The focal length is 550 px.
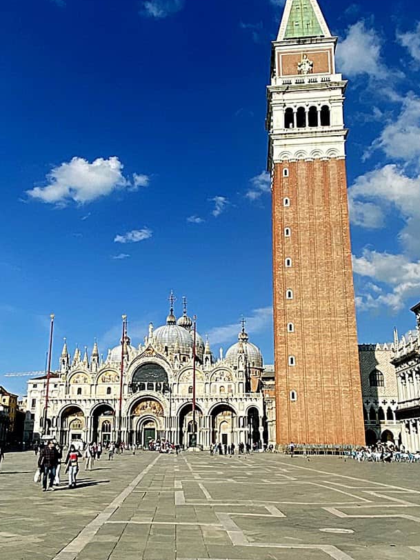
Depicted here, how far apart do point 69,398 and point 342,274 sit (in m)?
41.1

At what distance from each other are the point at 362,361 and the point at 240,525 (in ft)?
195

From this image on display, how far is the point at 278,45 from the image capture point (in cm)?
6248

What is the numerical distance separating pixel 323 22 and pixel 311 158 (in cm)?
1765

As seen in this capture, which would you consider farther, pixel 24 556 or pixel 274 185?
pixel 274 185

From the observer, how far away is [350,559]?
24.6ft

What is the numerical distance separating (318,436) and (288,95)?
117 ft

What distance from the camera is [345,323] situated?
2096 inches

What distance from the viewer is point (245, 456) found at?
49.8 meters

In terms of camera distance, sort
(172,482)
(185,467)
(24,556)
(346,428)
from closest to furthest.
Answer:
1. (24,556)
2. (172,482)
3. (185,467)
4. (346,428)

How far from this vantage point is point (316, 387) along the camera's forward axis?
52.0 m

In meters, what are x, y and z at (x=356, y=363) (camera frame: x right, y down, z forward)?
(13.85, 7.92, 52.09)

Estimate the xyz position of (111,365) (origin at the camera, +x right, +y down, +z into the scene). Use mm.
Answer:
(-13712, 11957, 75037)

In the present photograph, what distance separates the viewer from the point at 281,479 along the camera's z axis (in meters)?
21.8

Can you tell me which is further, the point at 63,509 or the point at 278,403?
the point at 278,403

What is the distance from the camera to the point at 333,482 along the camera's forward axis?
20503mm

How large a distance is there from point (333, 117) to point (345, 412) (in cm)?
3034

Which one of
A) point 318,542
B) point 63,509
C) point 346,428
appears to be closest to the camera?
point 318,542

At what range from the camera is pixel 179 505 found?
13.4 metres

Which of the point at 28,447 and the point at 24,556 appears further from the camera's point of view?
the point at 28,447

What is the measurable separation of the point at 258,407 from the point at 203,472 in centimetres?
4449

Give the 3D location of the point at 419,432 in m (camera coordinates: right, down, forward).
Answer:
(20.04, 14.64, 52.35)

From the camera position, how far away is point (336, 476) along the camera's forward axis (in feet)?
77.2
